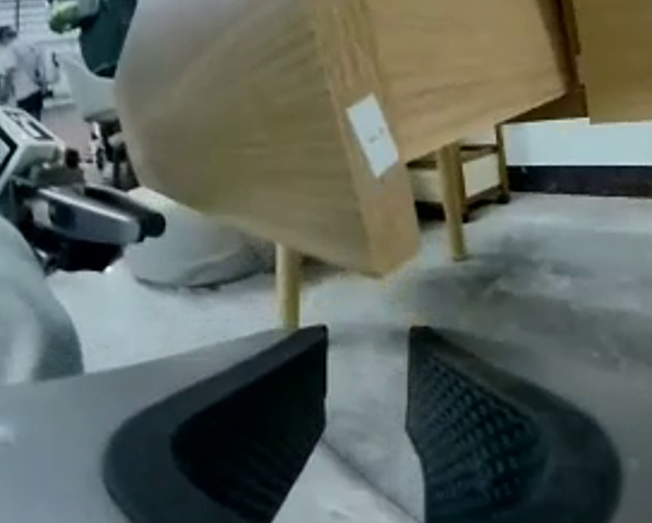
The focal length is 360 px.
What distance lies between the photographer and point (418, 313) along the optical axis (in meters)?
0.604

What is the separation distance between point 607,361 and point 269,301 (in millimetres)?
565

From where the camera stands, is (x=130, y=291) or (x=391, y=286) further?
(x=130, y=291)

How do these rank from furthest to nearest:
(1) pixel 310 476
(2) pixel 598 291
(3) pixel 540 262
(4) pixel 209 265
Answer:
(4) pixel 209 265 > (3) pixel 540 262 > (2) pixel 598 291 > (1) pixel 310 476

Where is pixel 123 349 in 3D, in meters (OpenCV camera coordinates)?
(-0.350, 0.165, 0.626)

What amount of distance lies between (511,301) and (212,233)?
0.560 meters

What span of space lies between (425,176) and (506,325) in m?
0.569

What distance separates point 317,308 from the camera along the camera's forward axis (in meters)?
0.685

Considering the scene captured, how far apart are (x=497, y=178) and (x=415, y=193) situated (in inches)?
10.61

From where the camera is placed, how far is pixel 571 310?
19.44 inches

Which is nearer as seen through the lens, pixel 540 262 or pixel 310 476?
pixel 310 476

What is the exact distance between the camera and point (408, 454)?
1.187 feet

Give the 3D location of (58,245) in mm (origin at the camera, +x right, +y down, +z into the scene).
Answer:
(-241, -1, 302)

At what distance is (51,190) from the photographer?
0.275 meters

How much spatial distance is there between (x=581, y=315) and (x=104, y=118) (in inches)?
60.47

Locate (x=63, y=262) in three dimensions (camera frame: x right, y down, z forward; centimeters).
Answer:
(-24.0, 1.3, 31.0)

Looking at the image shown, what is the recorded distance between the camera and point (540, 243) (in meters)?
0.735

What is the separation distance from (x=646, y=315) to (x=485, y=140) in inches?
33.18

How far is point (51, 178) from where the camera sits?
0.295m

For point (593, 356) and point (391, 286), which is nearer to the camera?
point (593, 356)

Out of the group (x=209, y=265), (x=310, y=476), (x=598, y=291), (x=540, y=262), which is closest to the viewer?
(x=310, y=476)

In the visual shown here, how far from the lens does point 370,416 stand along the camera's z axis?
1.382 ft

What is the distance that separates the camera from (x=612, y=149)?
826 millimetres
